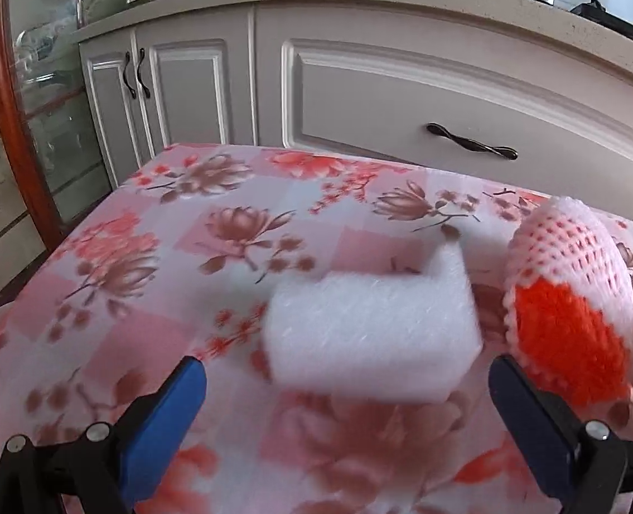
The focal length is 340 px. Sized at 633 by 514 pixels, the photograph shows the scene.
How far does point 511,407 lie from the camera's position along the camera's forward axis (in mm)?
84

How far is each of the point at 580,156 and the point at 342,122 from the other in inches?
13.72

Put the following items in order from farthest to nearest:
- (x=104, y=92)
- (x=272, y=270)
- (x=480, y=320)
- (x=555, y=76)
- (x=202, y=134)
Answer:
(x=104, y=92) > (x=202, y=134) > (x=555, y=76) > (x=272, y=270) > (x=480, y=320)

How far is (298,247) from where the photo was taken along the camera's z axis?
23.1 cm

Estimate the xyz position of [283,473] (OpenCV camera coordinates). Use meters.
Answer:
(-0.016, 0.091, 0.124)

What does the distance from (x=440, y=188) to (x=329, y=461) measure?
9.73 inches

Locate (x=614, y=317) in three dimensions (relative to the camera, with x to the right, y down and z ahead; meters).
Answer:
(0.133, 0.027, 0.110)

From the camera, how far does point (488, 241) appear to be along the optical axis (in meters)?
0.237

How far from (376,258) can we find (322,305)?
0.336 ft

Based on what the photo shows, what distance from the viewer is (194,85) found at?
60.4 cm

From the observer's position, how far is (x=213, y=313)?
0.190 m

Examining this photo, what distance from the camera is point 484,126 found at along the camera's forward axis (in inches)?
15.18

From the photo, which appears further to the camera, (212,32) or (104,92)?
(104,92)

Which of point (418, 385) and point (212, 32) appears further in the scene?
point (212, 32)

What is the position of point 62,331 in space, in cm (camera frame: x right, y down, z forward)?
(-16.6, 4.7, 17.4)

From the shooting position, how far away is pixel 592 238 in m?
0.141

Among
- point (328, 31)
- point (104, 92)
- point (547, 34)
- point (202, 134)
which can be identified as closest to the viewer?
point (547, 34)

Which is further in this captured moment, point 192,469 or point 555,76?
point 555,76

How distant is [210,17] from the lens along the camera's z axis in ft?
1.588

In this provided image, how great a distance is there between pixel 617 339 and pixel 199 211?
0.940 ft

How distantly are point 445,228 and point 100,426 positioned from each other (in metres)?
0.245

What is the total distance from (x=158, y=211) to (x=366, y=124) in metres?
0.334

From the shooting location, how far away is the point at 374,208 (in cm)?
26.5
